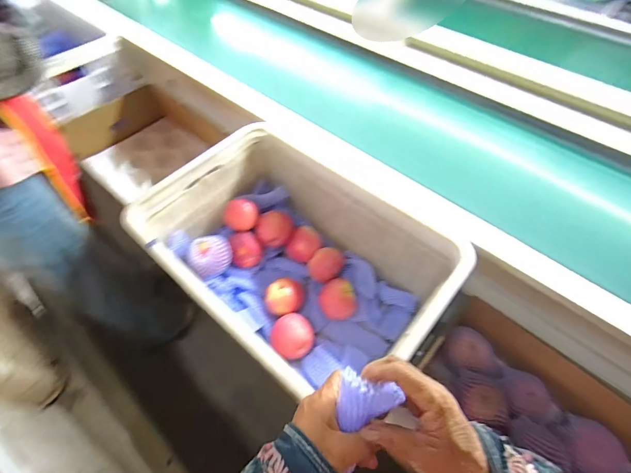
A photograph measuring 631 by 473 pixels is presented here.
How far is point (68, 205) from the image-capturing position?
69.9 cm

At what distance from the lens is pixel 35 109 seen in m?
0.669

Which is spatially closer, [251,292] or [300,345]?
[300,345]

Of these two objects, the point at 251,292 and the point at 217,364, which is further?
the point at 217,364

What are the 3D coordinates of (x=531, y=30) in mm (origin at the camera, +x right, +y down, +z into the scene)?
(903, -864, 1302)

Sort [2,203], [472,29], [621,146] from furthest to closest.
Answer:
1. [472,29]
2. [621,146]
3. [2,203]

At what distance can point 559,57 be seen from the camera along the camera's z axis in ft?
4.488

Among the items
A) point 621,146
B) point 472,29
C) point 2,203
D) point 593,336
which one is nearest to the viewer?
point 593,336

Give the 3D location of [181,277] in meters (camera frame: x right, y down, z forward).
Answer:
(-0.214, 0.065, 0.496)

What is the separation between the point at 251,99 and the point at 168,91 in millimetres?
395

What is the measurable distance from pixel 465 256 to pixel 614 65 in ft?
4.451

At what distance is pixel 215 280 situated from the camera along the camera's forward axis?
2.193ft

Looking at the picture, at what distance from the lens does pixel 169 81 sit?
1019 millimetres

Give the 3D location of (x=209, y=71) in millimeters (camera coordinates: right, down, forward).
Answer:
(-276, -431, 812)

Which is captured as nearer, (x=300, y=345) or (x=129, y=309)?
(x=300, y=345)

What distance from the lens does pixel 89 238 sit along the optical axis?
2.534 ft

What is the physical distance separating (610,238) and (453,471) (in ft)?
2.829

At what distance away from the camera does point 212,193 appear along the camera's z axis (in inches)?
27.28

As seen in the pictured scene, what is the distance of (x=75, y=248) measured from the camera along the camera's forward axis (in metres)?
0.737

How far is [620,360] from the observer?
1.708 feet

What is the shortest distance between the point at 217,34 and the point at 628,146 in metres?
1.850

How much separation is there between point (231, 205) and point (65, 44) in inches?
34.67
